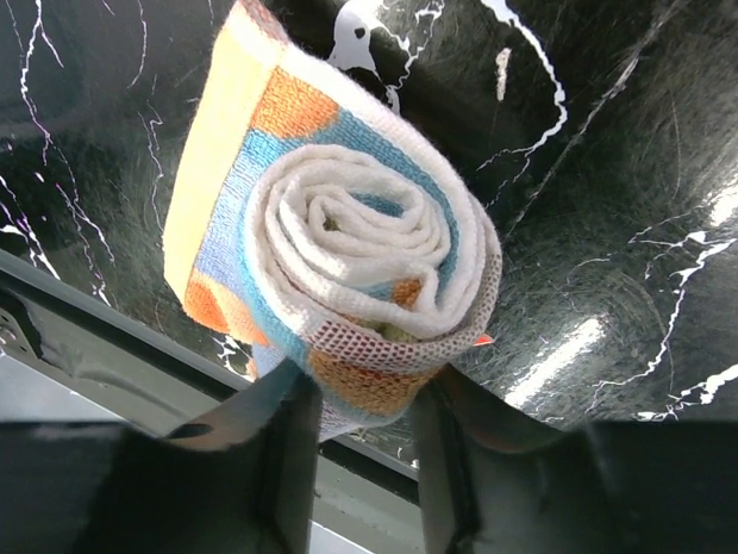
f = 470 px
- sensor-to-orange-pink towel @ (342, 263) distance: 9.7 cm
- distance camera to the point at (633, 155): 10.4 cm
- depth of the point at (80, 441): 3.3 cm
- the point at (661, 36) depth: 8.8 cm
